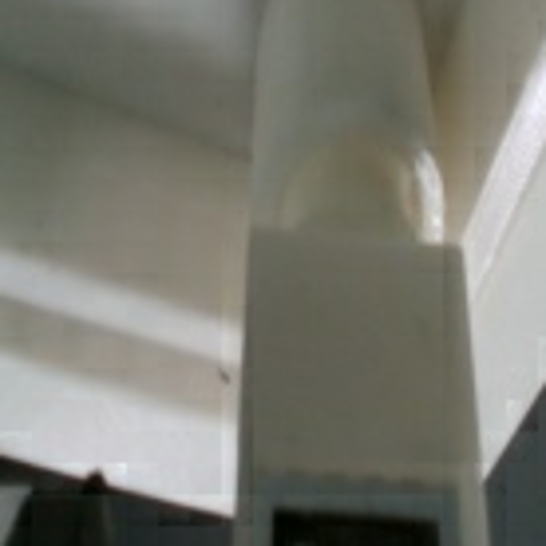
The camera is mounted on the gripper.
Question: the depth at the leg located at (358, 243)?
[A] 14.9 cm
[B] 8.5 cm
Answer: B

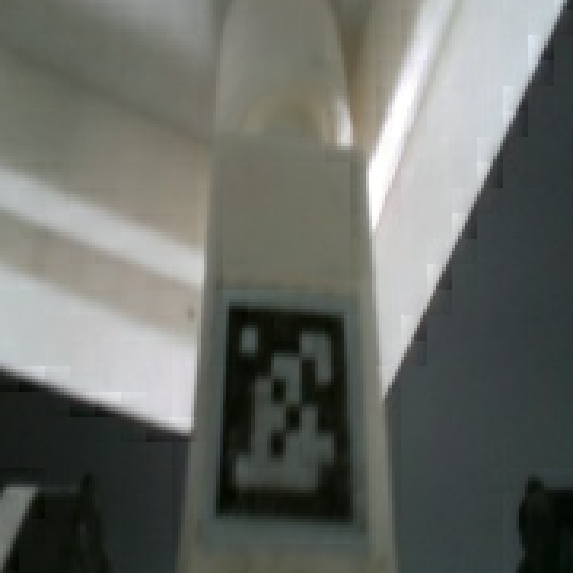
Question: the depth at the leg located at (291, 259)?
[A] 49.6 cm
[B] 27.9 cm
[C] 15.7 cm
[D] 8.9 cm
Answer: D

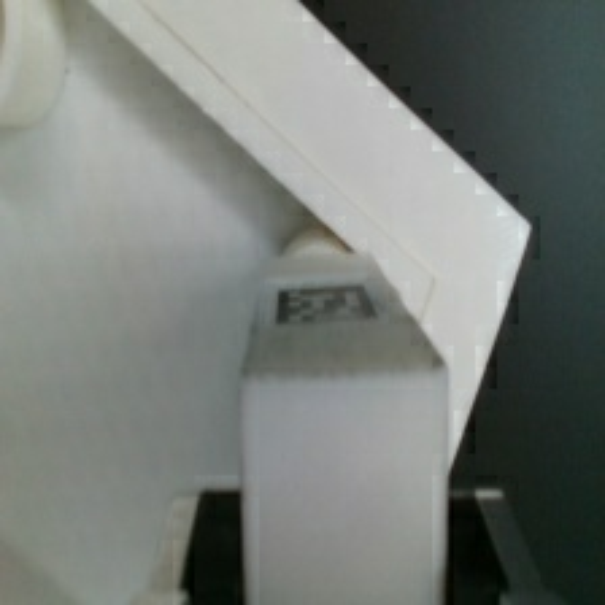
Question: the depth at the spot at pixel (112, 546)?
[A] 10.2 cm
[B] 16.5 cm
[C] 6.3 cm
Answer: B

